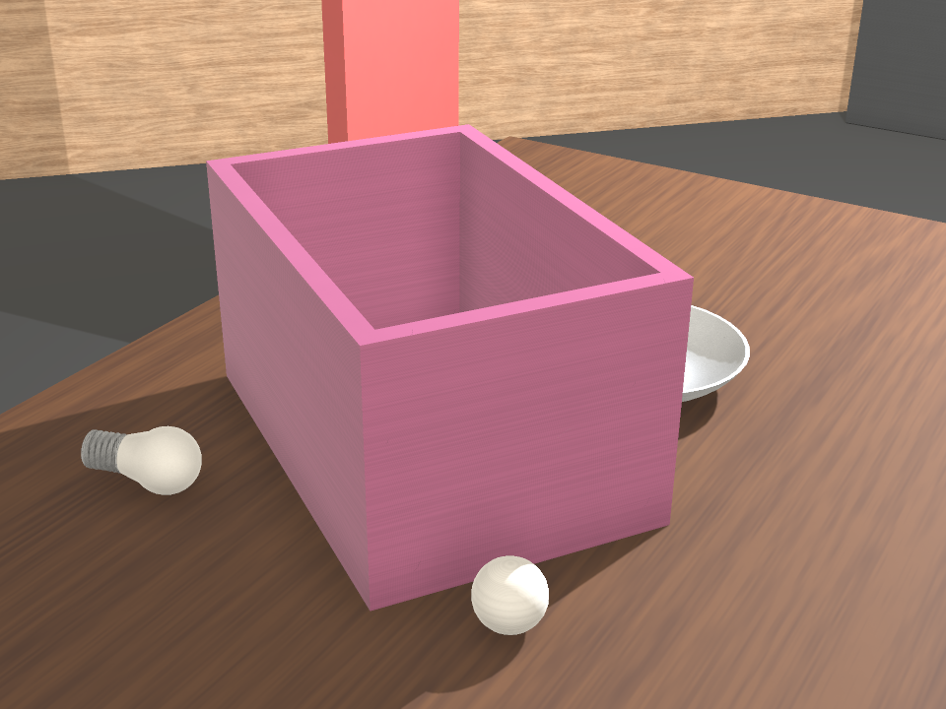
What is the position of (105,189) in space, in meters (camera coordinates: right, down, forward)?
(-0.941, -0.423, 3.284)

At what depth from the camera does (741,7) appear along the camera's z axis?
3.666 m

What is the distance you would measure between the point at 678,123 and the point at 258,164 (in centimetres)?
304.4

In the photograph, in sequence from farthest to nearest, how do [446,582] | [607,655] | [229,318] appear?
[229,318] → [446,582] → [607,655]

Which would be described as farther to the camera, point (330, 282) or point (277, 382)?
point (277, 382)

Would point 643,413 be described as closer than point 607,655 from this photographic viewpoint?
No

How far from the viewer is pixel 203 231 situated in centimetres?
304.3

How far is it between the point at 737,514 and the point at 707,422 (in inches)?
4.39

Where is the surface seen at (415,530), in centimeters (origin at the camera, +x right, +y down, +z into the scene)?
(-3.2, 9.8, 71.3)

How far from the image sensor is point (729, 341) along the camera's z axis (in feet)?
3.186

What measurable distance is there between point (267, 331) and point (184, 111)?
2.717 m

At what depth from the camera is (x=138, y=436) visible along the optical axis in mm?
815

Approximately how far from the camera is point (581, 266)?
2.660 feet

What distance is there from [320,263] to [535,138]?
9.177 ft

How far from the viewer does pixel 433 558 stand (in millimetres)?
728

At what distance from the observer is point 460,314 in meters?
0.677

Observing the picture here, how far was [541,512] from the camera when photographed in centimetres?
74.9
